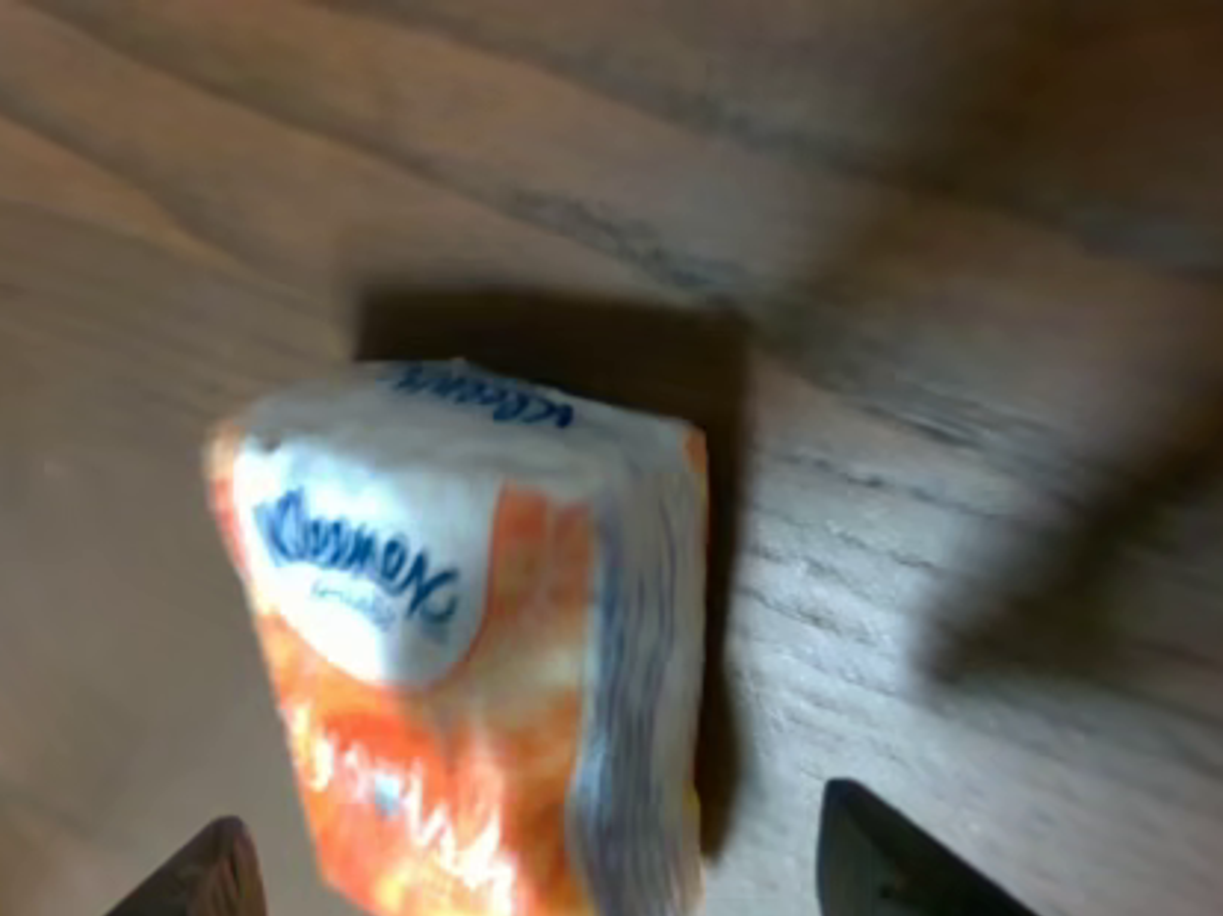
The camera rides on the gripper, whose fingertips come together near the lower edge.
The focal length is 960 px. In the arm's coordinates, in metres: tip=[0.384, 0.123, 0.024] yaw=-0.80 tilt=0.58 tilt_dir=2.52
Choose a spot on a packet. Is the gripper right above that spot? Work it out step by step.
Packet: at (462, 512)
Where the gripper would land: (523, 859)
Gap right in the image ≈ -0.009 m
Gap up in the image ≈ 0.035 m
Image right, in the arm's axes = (cos(yaw), sin(yaw)) = (cos(-0.80), sin(-0.80)) = (0.697, -0.717)
Image up, in the arm's axes = (-sin(yaw), cos(yaw)) = (0.717, 0.697)
Move = gap right · image right + gap up · image up = -0.009 · (0.697, -0.717) + 0.035 · (0.717, 0.697) = (0.019, 0.031) m
Goal = tip + move = (0.384, 0.123) + (0.019, 0.031) = (0.403, 0.154) m
Length of the move = √(0.019² + 0.031²) = 0.036 m
Lined up (within 0.02 m)? 0.036 ≥ 0.02, so no
